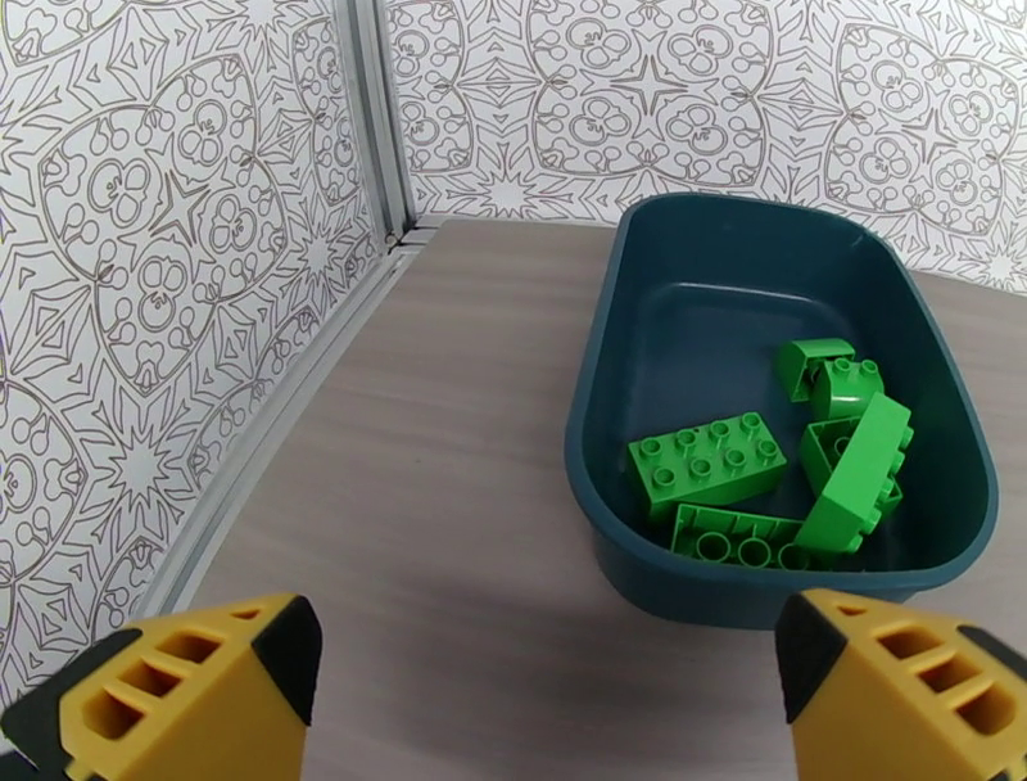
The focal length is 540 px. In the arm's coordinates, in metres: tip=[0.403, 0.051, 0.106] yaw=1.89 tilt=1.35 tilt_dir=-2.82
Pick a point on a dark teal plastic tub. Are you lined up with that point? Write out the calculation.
Dark teal plastic tub: pixel (693, 321)
Where the gripper would land if lowered vertically: (549, 738)
Gap right in the image ≈ 0.092 m
Gap up in the image ≈ 0.218 m
Image right, in the arm's axes = (cos(yaw), sin(yaw)) = (cos(1.89), sin(1.89)) = (-0.314, 0.949)
Image up, in the arm's axes = (-sin(yaw), cos(yaw)) = (-0.949, -0.314)
Move = gap right * image right + gap up * image up = 0.092 * (-0.314, 0.949) + 0.218 * (-0.949, -0.314) = (-0.236, 0.019) m
New position = tip + move = (0.403, 0.051) + (-0.236, 0.019) = (0.167, 0.070) m
Length of the move = sqrt((-0.236)^2 + 0.019^2) = 0.237 m
Lined up (within 0.02 m)? 0.237 >= 0.02, so no
